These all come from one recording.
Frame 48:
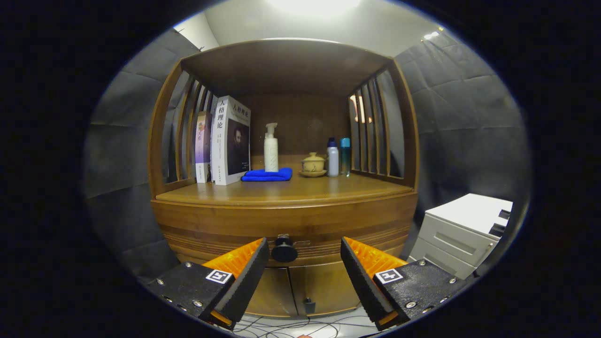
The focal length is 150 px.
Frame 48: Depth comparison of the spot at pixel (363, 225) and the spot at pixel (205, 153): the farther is the spot at pixel (205, 153).
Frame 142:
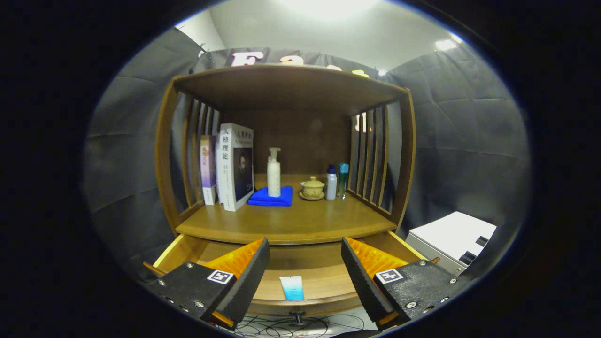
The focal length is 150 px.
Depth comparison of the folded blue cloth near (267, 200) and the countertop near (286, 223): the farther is the folded blue cloth.
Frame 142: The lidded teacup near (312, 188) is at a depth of 50.0 centimetres.
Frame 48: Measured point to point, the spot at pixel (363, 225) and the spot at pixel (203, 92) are 60.6 centimetres apart.
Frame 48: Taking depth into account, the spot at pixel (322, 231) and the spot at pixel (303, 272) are 10.3 centimetres apart.
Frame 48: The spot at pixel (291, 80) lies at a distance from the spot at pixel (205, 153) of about 37.9 centimetres.
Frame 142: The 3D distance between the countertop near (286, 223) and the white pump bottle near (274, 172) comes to 21.0 centimetres.
